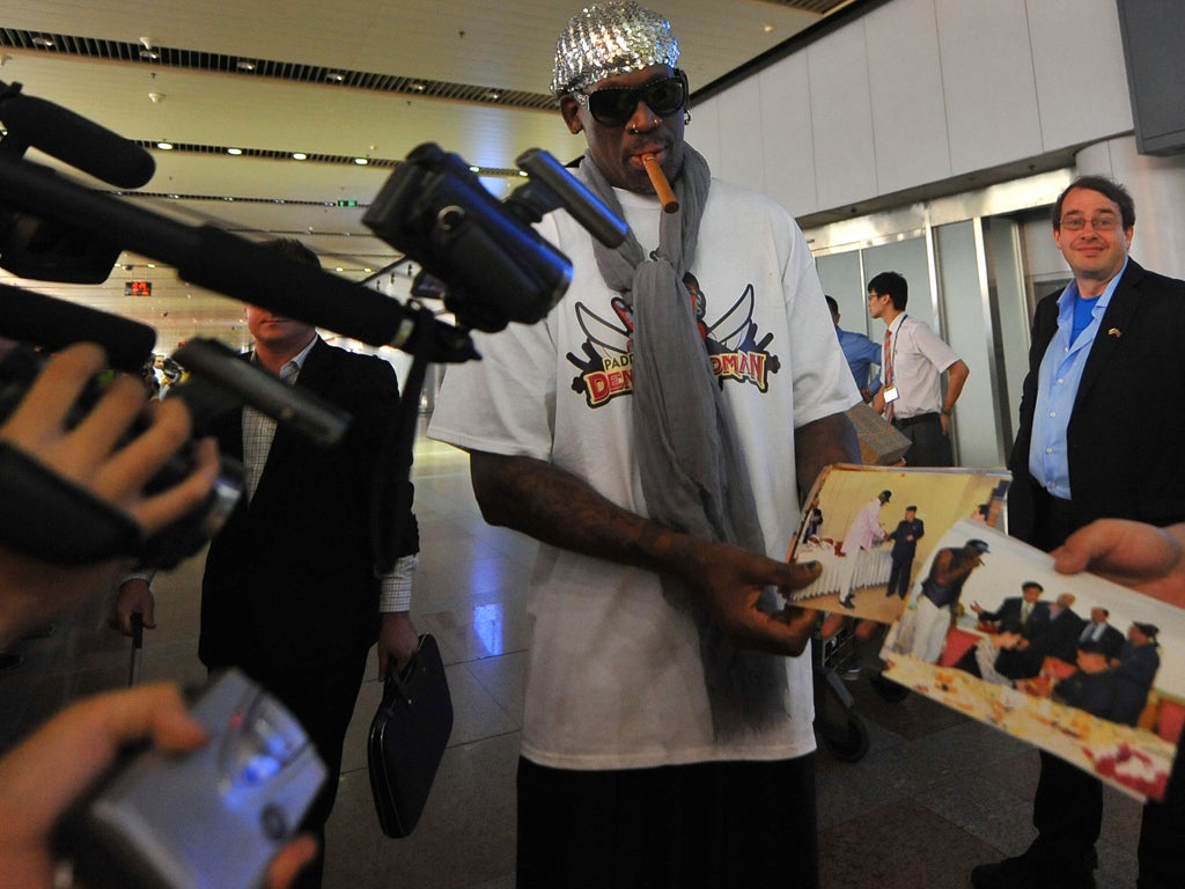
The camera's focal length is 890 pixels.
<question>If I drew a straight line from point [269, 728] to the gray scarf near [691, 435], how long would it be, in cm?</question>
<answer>67.0 cm</answer>
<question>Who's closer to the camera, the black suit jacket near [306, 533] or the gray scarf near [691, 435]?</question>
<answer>the gray scarf</answer>
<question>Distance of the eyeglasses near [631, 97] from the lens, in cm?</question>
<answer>124.3 cm</answer>
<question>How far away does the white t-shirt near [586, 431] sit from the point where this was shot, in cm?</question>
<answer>120.9 cm</answer>
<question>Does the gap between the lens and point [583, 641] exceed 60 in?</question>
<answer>no</answer>
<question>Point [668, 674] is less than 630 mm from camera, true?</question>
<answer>no</answer>
